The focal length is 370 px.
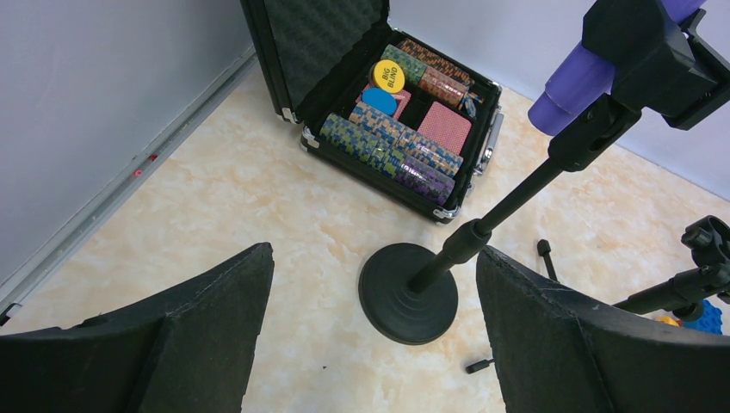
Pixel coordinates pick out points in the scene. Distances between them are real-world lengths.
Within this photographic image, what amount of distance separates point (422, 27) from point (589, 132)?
58.1 cm

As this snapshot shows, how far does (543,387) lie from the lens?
8.8cm

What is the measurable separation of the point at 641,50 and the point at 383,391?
319 mm

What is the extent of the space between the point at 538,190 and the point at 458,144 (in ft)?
0.99

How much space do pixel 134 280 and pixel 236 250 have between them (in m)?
0.09

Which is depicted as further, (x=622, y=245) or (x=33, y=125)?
(x=622, y=245)

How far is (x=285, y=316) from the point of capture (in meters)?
0.35

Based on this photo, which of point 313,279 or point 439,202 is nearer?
point 313,279

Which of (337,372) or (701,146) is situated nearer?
(337,372)

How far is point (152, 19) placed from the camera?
0.36 m

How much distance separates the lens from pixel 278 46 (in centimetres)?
37.8

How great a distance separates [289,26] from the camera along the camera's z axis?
38.6 cm

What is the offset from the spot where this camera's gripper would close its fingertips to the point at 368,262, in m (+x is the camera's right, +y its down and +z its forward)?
(-0.003, 0.041, 0.249)

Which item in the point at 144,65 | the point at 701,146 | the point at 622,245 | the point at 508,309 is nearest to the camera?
the point at 508,309

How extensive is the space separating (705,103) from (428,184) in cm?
29.8

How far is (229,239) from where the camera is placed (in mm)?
375

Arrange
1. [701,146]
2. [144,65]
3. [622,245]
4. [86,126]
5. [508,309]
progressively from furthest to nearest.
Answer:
[701,146], [622,245], [144,65], [86,126], [508,309]

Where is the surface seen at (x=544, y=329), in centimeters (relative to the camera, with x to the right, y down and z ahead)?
(4.1, 2.9, 8.8)

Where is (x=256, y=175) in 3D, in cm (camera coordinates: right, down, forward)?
(-13.0, -3.5, 42.3)

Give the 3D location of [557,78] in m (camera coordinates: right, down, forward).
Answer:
(0.108, -0.074, 0.214)

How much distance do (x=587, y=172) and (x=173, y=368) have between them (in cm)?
67.6

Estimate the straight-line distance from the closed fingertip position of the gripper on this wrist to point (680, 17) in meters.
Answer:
0.18

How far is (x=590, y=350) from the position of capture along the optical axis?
0.228 feet

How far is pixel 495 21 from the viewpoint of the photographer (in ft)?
2.09

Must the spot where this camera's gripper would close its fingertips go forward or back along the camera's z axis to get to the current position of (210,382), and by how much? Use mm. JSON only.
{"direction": "back", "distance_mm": 54}

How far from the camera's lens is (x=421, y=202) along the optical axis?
17.20 inches

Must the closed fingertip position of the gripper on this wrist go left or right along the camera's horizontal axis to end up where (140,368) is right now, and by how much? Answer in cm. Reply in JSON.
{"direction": "left", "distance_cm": 4.2}
